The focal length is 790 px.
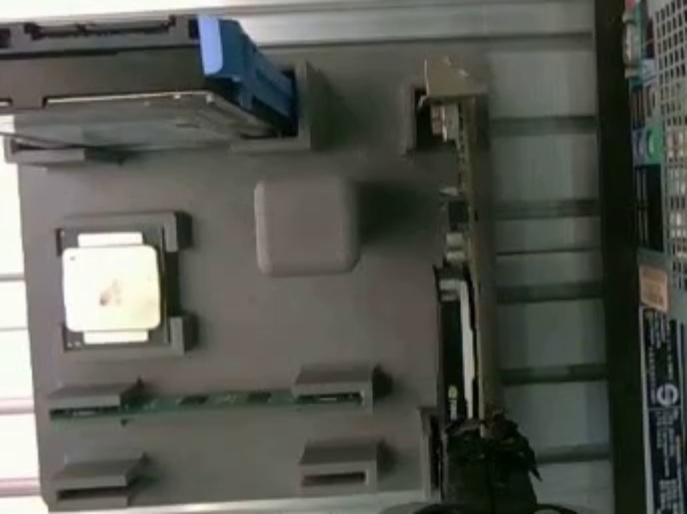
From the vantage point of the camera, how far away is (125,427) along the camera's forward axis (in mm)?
388

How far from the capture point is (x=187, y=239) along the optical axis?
0.38 meters

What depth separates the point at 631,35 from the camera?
1.074ft

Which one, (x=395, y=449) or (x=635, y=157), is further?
(x=395, y=449)

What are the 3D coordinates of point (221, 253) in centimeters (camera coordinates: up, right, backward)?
(0.2, -5.6, -37.8)

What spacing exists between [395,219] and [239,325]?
88 millimetres

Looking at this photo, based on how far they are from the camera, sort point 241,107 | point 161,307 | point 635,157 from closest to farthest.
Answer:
1. point 241,107
2. point 635,157
3. point 161,307

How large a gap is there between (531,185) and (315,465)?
0.16m

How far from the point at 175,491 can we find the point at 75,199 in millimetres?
144

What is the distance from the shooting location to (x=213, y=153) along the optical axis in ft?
1.23

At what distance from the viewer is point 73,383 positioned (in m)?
0.39

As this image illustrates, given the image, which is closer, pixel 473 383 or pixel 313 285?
pixel 473 383

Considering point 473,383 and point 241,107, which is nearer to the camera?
point 241,107

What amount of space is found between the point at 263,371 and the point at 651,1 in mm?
238

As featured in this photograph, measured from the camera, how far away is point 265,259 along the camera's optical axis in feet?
0.77

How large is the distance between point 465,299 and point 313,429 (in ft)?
0.41

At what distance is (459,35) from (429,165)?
6.3cm

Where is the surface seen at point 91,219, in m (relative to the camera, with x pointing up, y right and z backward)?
(0.018, -0.113, -0.373)

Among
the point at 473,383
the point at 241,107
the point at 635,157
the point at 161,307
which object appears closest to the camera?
the point at 241,107

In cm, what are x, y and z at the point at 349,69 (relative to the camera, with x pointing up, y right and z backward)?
(8.8, 0.3, -36.8)

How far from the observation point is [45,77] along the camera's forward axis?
22.6 centimetres

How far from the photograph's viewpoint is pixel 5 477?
40.4 centimetres

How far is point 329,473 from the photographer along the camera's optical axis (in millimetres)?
358
